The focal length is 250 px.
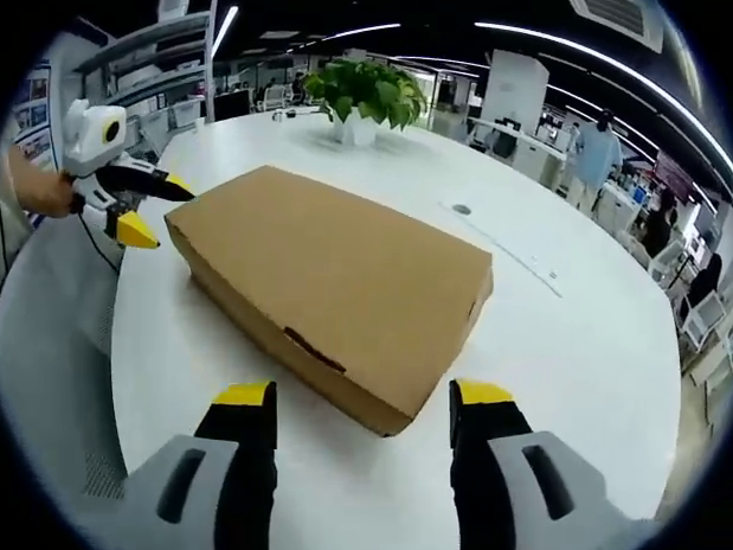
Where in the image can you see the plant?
(367, 95)

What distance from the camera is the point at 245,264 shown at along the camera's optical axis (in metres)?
0.161

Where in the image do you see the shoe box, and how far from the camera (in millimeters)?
(338, 285), 156 millimeters

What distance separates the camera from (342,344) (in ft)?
0.407

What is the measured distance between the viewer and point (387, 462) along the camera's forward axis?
0.494 ft

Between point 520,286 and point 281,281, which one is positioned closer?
point 281,281

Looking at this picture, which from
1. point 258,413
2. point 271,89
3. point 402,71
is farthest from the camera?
point 271,89

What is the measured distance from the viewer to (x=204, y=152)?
669 mm

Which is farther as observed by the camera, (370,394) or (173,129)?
(173,129)

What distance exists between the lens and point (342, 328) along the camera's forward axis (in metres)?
0.132

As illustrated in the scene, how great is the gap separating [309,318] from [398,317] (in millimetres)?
50

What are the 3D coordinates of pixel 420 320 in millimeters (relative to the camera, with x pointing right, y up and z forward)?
(31, -26, 139)

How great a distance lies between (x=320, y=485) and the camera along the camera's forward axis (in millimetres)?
132

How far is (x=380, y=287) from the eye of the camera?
15.7cm

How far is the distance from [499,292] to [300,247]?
25.4 centimetres

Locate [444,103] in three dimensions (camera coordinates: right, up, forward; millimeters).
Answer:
(1899, 4117, 4776)

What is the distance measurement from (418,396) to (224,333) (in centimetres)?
20.0

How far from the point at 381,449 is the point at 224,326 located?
0.618 feet

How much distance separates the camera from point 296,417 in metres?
0.170
